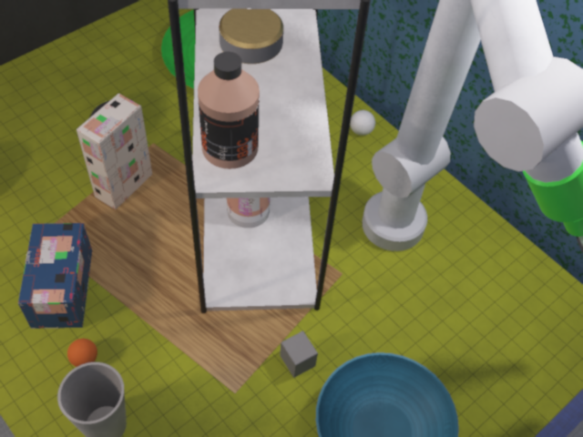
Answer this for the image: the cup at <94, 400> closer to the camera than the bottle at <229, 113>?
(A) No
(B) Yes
(A)
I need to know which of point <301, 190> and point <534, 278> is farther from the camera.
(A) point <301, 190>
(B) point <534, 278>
(B)
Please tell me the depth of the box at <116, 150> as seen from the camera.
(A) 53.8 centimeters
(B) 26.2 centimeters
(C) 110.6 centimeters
(C)
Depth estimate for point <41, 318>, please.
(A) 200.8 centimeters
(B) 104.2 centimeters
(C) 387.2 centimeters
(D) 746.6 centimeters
(B)
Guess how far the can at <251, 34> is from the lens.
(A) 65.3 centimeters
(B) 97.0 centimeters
(B)
